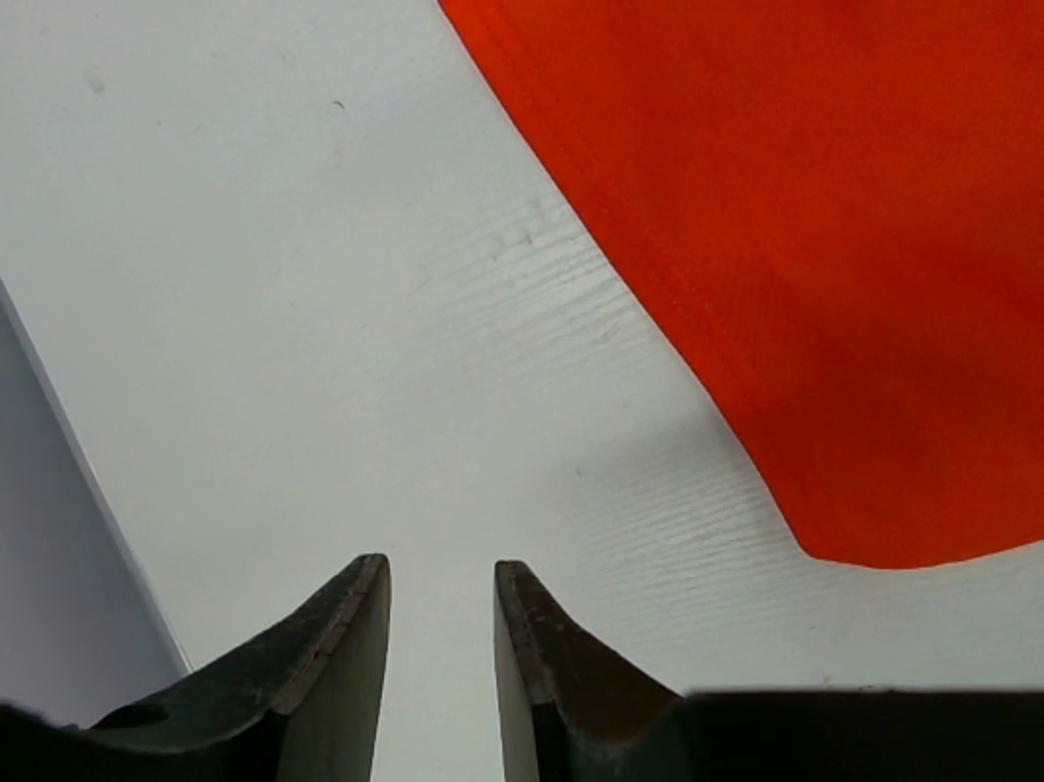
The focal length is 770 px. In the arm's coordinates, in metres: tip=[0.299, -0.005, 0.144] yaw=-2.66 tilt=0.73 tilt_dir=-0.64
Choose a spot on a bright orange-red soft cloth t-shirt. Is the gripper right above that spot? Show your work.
Bright orange-red soft cloth t-shirt: at (846, 197)
Spot straight below the gripper: (591, 451)
Offset right in the picture ≈ 0.071 m
Offset up in the picture ≈ 0.079 m
Picture right, in the arm's axes = (cos(yaw), sin(yaw)) = (cos(-2.66), sin(-2.66)) = (-0.886, -0.463)
Picture up, in the arm's axes = (-sin(yaw), cos(yaw)) = (0.463, -0.886)
Move = offset right × picture right + offset up × picture up = 0.071 × (-0.886, -0.463) + 0.079 × (0.463, -0.886) = (-0.026, -0.103) m
Target = tip + move = (0.299, -0.005) + (-0.026, -0.103) = (0.273, -0.108) m
Length of the move = √((-0.026)² + (-0.103)²) = 0.106 m
Lined up (within 0.02 m)? 0.106 ≥ 0.02, so no
